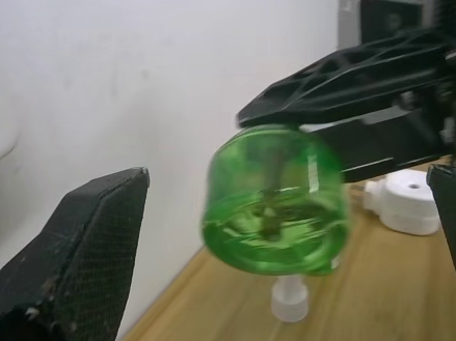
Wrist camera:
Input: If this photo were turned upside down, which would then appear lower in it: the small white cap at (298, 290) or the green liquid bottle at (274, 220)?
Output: the green liquid bottle
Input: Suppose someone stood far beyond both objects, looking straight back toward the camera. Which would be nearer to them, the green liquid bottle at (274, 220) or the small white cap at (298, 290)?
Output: the small white cap
